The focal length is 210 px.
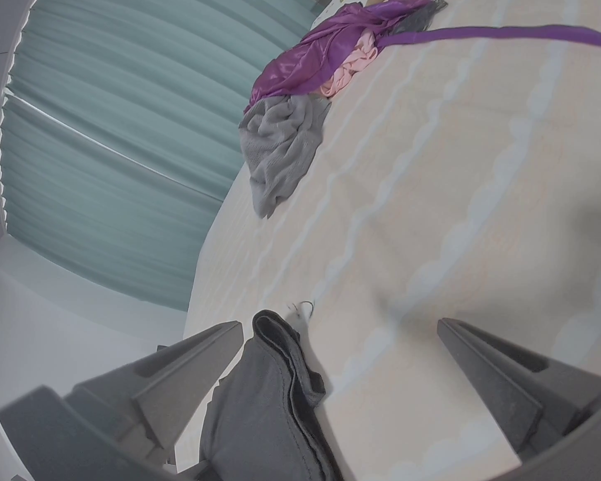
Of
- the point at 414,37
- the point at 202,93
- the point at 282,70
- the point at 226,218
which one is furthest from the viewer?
the point at 202,93

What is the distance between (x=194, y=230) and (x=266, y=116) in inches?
70.12

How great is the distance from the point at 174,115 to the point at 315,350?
1.668 metres

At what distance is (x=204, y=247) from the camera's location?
1.338 metres

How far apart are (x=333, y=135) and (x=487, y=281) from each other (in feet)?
0.889

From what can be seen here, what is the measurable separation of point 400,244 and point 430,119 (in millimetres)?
108

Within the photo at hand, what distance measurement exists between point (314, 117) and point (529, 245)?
0.358 m

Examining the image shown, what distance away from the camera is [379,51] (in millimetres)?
254

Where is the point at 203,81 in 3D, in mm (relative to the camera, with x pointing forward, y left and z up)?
(1141, 678, 1004)

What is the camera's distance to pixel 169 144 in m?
1.351

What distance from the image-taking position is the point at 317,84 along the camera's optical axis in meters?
0.335

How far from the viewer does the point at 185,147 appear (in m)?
1.391

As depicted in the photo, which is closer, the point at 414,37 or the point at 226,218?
the point at 414,37

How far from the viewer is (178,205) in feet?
5.443

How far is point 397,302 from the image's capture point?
122 millimetres

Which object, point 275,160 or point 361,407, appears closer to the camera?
point 361,407

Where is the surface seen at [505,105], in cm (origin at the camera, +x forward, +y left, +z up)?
(8.1, -12.8, 8.5)

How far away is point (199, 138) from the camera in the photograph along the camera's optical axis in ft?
4.516

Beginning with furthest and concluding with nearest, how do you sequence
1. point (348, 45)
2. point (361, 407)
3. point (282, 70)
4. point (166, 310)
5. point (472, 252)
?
point (166, 310), point (282, 70), point (348, 45), point (361, 407), point (472, 252)

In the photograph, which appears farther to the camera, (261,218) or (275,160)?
(261,218)

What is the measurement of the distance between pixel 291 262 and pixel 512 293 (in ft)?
0.710

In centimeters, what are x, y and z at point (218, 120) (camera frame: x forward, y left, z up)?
(132.9, 59.0, 80.7)

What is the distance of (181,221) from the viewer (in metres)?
1.759
